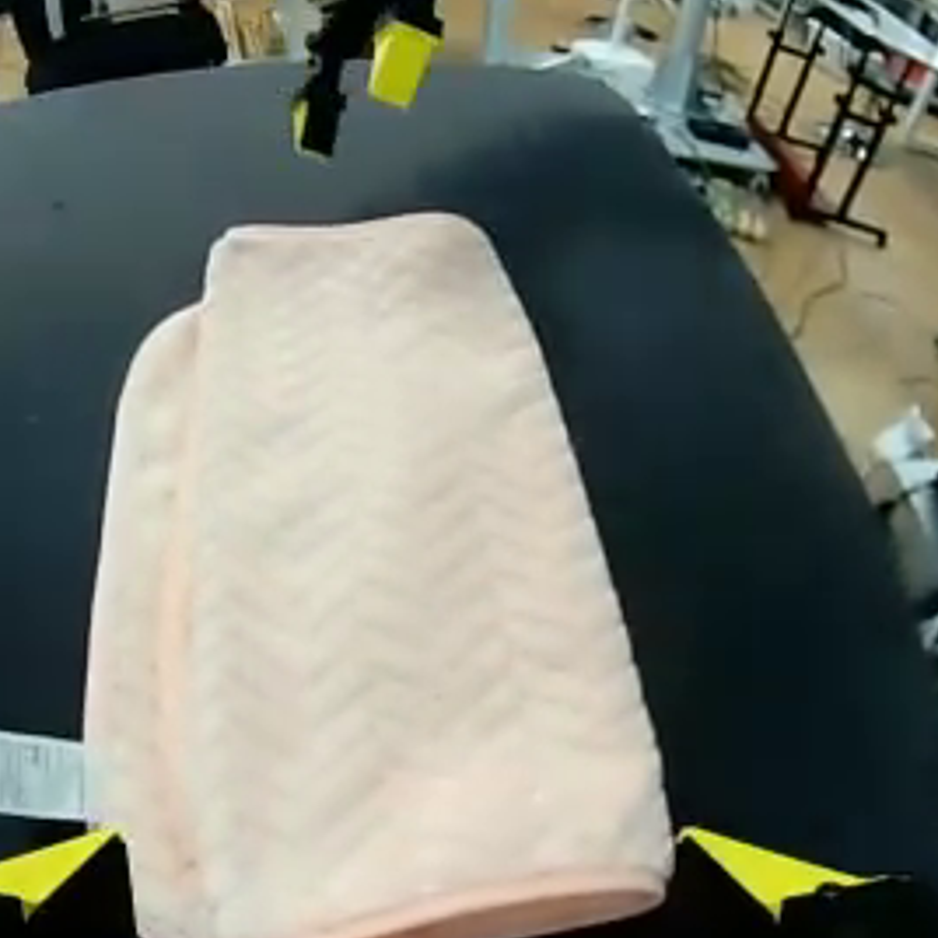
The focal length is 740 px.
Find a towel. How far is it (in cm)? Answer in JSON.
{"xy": [372, 747], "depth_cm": 23.0}
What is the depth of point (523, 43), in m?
2.330
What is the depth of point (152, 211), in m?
0.446
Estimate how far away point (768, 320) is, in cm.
42.2
